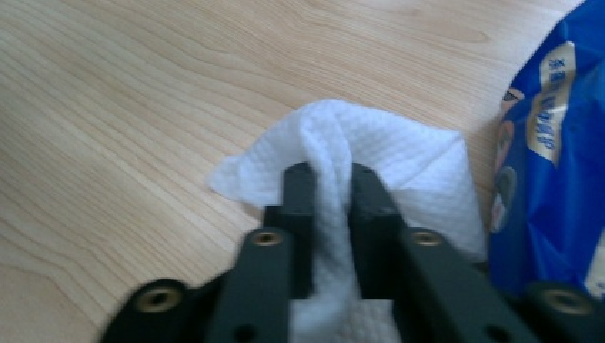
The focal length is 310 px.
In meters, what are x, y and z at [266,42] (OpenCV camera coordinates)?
(-0.019, -0.070, 0.169)

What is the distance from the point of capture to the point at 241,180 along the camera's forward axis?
0.103 meters

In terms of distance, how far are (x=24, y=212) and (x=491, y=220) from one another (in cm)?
16.8

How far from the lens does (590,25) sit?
0.381 ft

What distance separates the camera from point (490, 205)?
9.7 cm

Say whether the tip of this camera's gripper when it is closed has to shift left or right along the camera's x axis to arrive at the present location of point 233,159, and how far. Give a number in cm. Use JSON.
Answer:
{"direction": "left", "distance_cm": 3.5}

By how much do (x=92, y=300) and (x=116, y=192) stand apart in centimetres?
4.0

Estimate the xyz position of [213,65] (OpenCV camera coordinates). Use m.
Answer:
(-0.045, -0.055, 0.159)

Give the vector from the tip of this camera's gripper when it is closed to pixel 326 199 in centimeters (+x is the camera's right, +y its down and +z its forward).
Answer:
(-0.2, 0.1, -2.5)

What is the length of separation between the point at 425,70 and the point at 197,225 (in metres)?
0.130

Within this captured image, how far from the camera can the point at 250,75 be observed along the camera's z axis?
155 mm

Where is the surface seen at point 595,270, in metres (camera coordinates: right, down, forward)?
(0.074, 0.025, 0.077)

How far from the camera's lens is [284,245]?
0.067 metres

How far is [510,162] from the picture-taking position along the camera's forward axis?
101mm

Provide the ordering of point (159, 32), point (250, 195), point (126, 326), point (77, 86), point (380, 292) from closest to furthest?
point (126, 326), point (380, 292), point (250, 195), point (77, 86), point (159, 32)

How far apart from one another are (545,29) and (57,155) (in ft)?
0.839

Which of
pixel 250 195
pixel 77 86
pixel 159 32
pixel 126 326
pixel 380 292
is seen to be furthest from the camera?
pixel 159 32

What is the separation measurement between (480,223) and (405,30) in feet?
0.410

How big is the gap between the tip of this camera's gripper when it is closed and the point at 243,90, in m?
0.069

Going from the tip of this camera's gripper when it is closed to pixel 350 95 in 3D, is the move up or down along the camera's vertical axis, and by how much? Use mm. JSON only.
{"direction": "up", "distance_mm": 43}

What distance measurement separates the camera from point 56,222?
0.113m

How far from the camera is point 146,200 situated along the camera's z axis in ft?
0.387

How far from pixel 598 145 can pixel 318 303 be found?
0.088m

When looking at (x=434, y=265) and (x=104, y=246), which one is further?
(x=104, y=246)

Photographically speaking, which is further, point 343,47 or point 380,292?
point 343,47

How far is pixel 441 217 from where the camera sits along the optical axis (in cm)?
9.5

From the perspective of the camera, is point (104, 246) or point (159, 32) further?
point (159, 32)
